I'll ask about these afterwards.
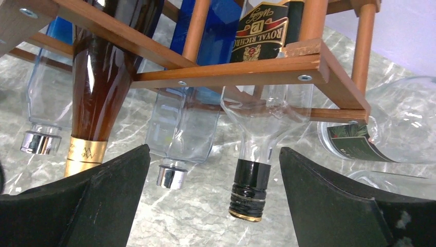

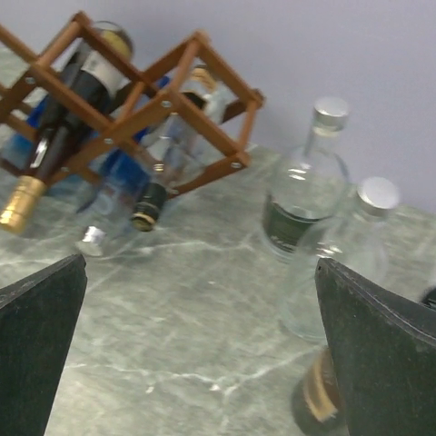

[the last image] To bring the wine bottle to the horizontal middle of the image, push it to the right.
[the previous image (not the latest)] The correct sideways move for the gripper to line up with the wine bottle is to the right.
